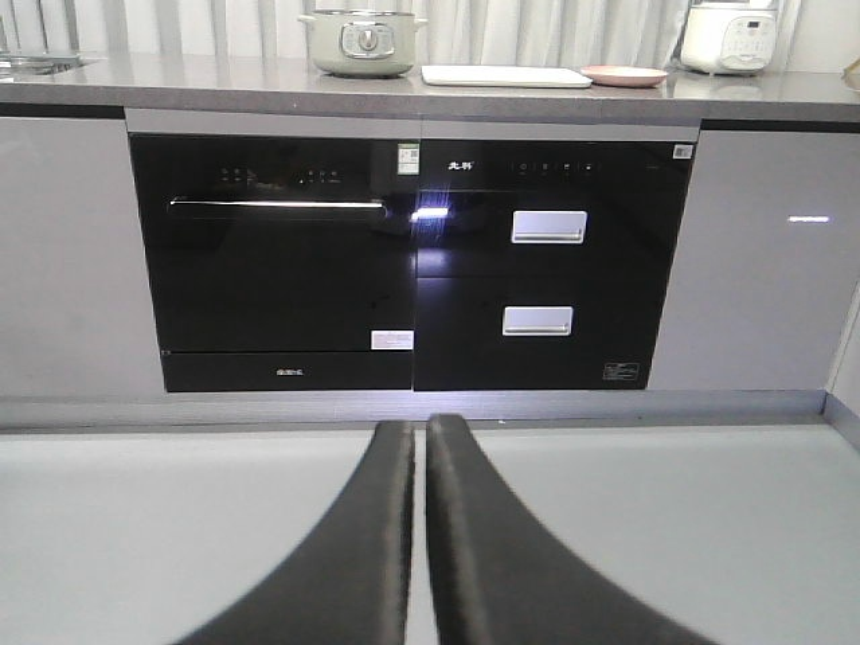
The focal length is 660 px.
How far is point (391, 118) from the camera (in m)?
1.354
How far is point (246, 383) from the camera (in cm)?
160.1
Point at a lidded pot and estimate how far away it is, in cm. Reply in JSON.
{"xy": [362, 42], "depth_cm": 145.7}
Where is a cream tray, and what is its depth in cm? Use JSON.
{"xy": [505, 77], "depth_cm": 158.4}
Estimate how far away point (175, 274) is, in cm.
146.4
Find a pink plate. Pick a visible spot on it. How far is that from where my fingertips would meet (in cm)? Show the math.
Where the fingertips would meet: pixel (416, 460), depth ≈ 12.0 cm
Pink plate: pixel (625, 77), depth ≈ 148.4 cm
Ahead = object depth − fingertip depth = 148.4 − 12.0 = 136.4 cm
Right of the fingertips ≈ 46.6 cm
Down from the fingertips ≈ -51.2 cm
Total distance = √(ahead² + right² + down²) = √(136.4² + 46.6² + (-51.2)²) = 153.0 cm
